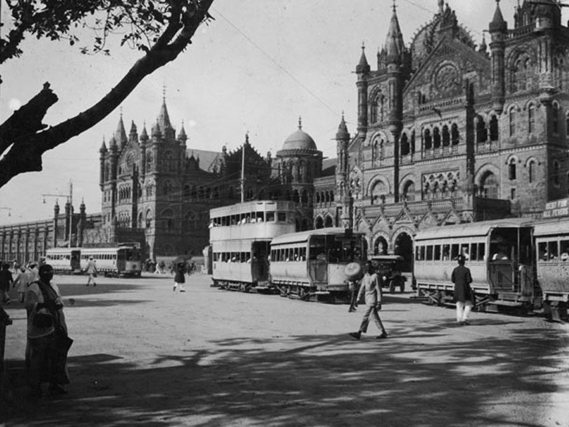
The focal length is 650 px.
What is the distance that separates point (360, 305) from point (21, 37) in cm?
1667

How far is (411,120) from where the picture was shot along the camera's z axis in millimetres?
56779

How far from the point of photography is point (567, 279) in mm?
17695

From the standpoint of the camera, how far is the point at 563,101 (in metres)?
47.0

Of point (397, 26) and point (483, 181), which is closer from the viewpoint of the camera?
point (483, 181)

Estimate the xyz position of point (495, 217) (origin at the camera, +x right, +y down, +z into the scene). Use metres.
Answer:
(15.04, 0.31, 46.55)

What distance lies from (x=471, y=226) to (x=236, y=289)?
52.1 ft

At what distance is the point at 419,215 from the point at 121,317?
34.1 m

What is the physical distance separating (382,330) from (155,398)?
22.7 ft

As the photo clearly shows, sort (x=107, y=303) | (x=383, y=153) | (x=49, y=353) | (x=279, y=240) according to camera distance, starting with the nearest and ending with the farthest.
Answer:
(x=49, y=353)
(x=107, y=303)
(x=279, y=240)
(x=383, y=153)

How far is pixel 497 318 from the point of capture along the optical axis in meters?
19.0

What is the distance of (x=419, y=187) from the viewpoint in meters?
55.0

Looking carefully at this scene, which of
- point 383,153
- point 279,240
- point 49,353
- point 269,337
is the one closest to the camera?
point 49,353

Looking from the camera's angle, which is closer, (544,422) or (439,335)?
(544,422)

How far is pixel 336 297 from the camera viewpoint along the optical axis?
26.7 m

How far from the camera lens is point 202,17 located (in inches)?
354

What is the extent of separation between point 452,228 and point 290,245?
717cm

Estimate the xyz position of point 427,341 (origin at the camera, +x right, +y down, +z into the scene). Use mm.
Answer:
(3004, 2688, 13733)

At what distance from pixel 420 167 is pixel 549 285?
37.3 m

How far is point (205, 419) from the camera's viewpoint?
288 inches

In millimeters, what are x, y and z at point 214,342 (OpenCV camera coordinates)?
(-1470, 2709, 13708)

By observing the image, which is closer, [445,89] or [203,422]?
[203,422]

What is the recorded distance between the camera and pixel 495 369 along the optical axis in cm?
1029
